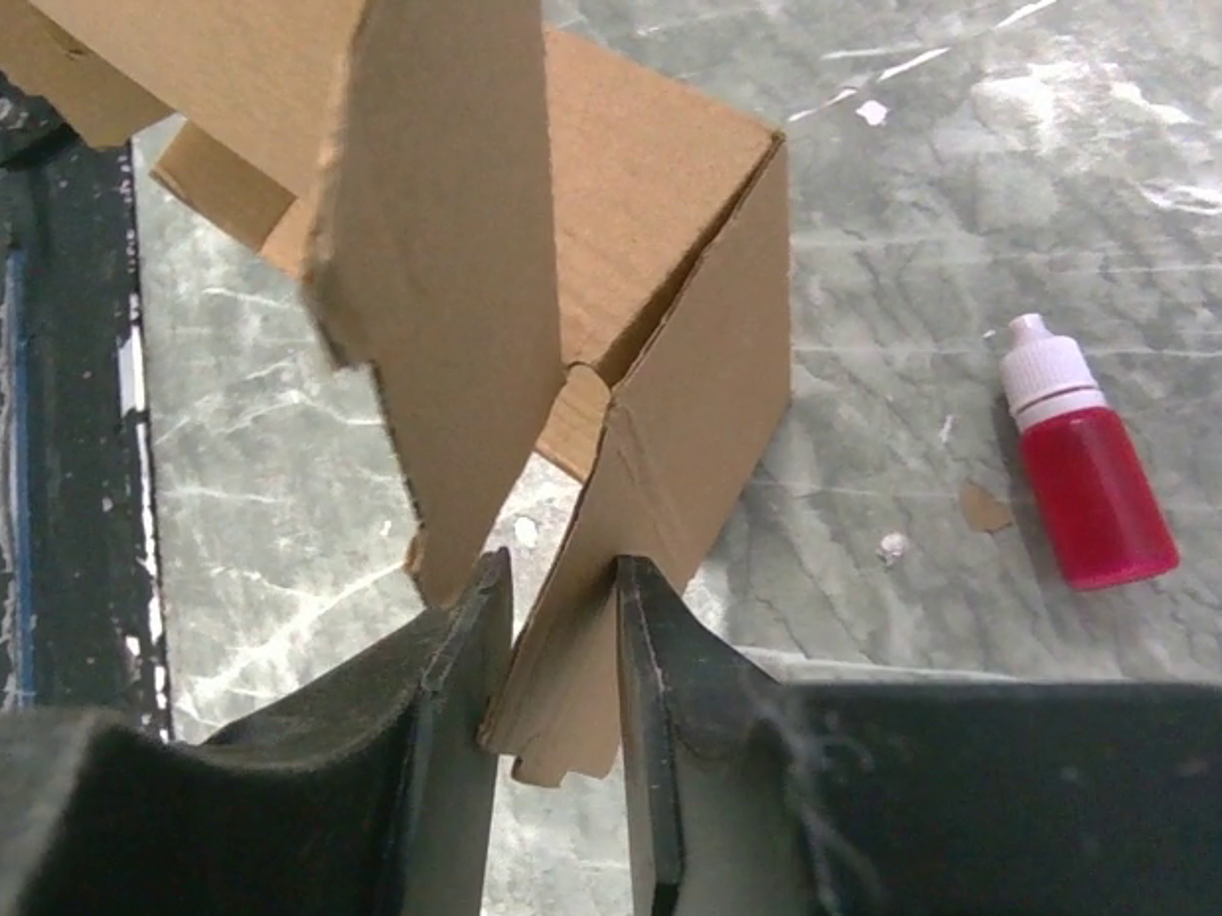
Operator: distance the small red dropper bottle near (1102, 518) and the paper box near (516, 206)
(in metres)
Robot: Roughly 0.13 m.
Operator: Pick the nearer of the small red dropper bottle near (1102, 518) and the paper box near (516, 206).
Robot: The paper box is in front.
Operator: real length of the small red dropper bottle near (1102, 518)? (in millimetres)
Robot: Estimated 59 mm.
